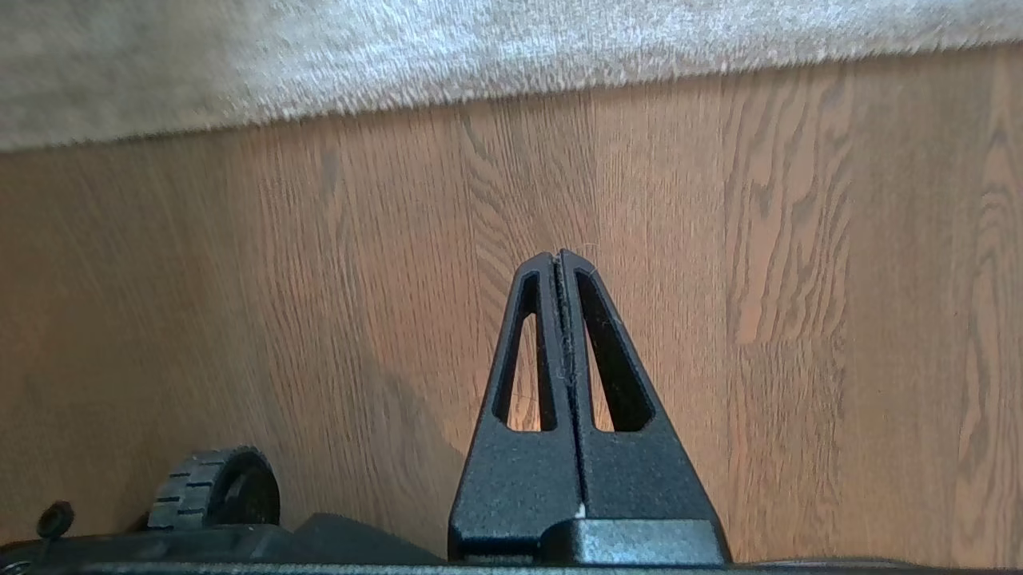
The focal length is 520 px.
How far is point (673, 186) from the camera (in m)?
0.508
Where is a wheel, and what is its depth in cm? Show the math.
Position in the image: (218, 492)
Edge pixels: (158, 490), (276, 484)
Span in pixels = √((276 - 158)² + (490 - 484)²) = 118 px
Physical span ≈ 11.1 cm
Distance from the camera = focal length × physical span / span in pixels = 520 × 11.1 / 118 = 48.9 cm
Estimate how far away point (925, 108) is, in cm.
49.0
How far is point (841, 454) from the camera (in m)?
0.558
